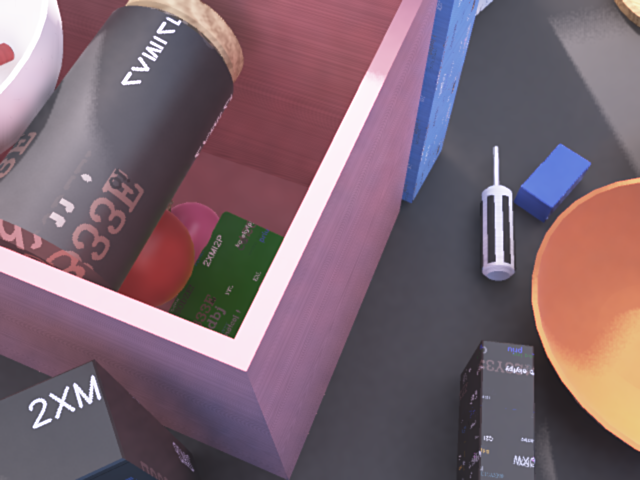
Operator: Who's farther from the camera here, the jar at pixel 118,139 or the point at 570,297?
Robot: The point at 570,297.
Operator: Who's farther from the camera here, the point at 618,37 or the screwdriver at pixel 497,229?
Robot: The point at 618,37.
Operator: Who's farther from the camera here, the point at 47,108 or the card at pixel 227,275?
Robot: The card at pixel 227,275.
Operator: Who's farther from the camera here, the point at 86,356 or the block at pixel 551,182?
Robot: The block at pixel 551,182.
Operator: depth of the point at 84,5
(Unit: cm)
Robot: 40 centimeters.
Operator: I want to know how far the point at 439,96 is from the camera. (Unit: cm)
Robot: 39 centimeters.
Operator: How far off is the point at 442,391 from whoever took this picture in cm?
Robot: 41 centimeters.
